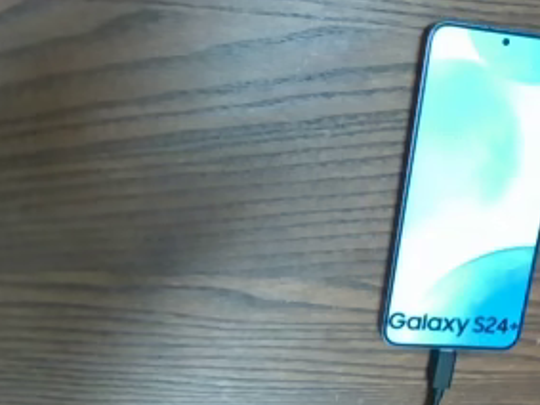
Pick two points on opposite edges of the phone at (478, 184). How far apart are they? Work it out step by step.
Actual size ≈ 15.6 cm
Endpoints: (451, 346), (504, 32)
Size in the image = √((504 - 451)² + (346 - 32)²) = 318 px
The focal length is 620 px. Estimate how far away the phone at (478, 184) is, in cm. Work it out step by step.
Distance from the camera = focal length · actual size / size in the image = 620 · 15.6 / 318 = 30.4 cm
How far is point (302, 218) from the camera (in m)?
0.298
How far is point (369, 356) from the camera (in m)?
0.321
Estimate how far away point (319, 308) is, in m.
0.310
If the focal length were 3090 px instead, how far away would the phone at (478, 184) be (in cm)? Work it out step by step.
Distance from the camera = focal length · actual size / size in the image = 3090 · 15.6 / 318 = 151.6 cm
